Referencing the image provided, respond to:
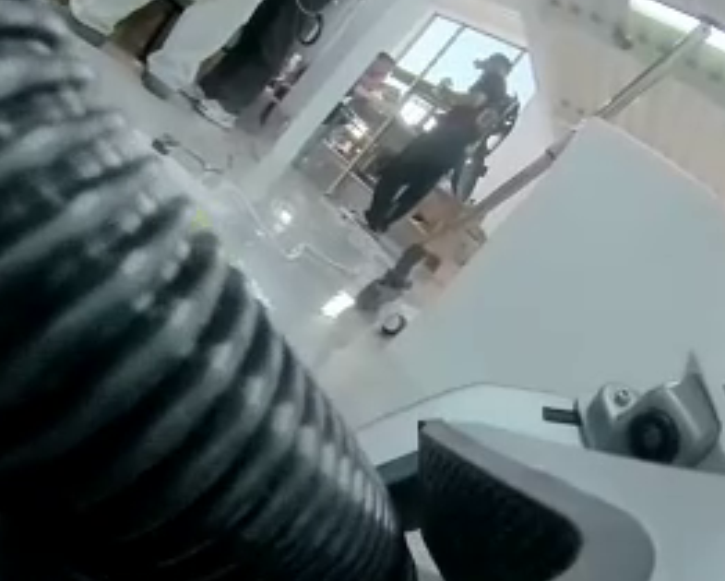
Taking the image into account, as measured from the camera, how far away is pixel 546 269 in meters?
0.72

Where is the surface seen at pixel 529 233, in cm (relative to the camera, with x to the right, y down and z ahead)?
(29.9, -9.5, 73.6)

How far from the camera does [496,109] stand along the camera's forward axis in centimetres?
265.1

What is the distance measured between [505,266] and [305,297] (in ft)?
1.16

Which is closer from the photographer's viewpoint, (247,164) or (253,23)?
(247,164)

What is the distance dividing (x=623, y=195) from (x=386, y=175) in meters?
2.32

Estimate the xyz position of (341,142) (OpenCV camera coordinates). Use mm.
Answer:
(-146, -1188, 3239)

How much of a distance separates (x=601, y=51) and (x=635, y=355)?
4.20m

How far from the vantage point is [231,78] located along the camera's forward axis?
169.2cm

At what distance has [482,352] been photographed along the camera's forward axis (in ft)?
2.43

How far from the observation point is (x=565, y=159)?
2.372 ft

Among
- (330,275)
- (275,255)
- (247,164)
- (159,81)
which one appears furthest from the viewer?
(247,164)

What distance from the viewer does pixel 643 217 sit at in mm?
659

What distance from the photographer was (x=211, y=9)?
1.17 meters

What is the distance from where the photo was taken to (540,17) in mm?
3678

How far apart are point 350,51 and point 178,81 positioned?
1.65 metres

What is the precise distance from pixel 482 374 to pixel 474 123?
2322mm

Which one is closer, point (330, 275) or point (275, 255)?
point (275, 255)

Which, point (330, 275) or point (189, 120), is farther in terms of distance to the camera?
point (189, 120)

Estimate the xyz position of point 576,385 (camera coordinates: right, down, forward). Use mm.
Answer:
(348, 159, 669)

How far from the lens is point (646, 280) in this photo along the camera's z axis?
0.65 meters

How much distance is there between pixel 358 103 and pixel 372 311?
271.0 centimetres

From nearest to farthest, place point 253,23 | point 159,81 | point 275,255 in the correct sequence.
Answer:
point 275,255, point 159,81, point 253,23
